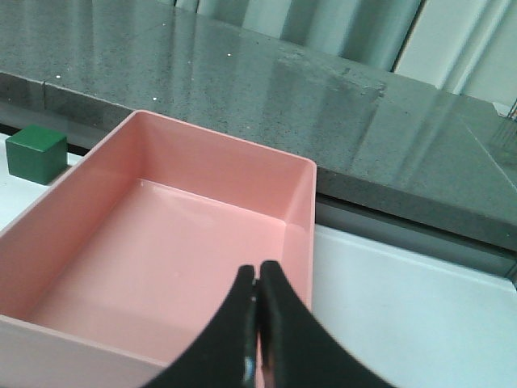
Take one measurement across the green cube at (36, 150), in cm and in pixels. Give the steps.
Real size ~ 7.3 cm
Endpoints: (36, 125), (36, 182)
Apparent size = 182 - 125 = 57 px
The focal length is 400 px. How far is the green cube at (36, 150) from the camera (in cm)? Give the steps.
Distance from the camera = focal length * real size / apparent size = 400 * 7.3 / 57 = 51.2 cm
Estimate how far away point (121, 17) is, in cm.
84.5
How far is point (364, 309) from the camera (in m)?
0.47
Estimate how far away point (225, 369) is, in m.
0.07
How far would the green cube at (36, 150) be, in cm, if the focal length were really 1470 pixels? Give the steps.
Distance from the camera = focal length * real size / apparent size = 1470 * 7.3 / 57 = 188.3 cm
